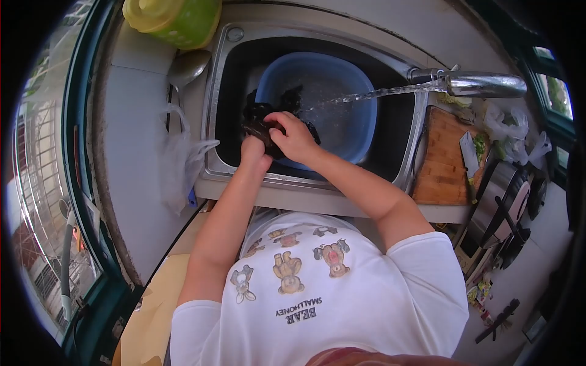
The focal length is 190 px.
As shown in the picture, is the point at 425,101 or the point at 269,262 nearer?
the point at 269,262

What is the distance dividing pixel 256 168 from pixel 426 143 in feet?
1.420

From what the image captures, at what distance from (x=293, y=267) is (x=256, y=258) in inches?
2.32

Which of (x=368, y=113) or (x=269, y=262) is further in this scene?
(x=368, y=113)

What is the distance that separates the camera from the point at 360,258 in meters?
0.231

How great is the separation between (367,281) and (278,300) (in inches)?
4.43

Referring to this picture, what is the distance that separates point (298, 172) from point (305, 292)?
0.307m

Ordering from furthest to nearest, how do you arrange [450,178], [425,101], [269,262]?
[450,178] → [425,101] → [269,262]

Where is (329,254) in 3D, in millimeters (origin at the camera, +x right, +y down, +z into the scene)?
(47, 92, 244)

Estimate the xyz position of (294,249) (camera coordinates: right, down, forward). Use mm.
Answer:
(0, 91, 263)

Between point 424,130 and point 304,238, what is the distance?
0.400 metres

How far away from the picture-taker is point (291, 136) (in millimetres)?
338

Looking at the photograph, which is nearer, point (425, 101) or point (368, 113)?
point (425, 101)

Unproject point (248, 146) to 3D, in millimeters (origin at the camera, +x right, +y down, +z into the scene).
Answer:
(-90, -79, 354)

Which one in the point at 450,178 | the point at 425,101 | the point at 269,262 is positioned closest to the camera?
the point at 269,262

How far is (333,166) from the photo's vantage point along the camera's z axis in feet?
1.124

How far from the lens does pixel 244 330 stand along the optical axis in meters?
0.161

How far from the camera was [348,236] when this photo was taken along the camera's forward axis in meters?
0.268

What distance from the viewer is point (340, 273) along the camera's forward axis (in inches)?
8.85

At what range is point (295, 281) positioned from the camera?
0.219 metres

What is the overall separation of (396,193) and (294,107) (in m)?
0.361

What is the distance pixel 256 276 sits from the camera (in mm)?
231

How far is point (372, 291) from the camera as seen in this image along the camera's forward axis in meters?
0.185
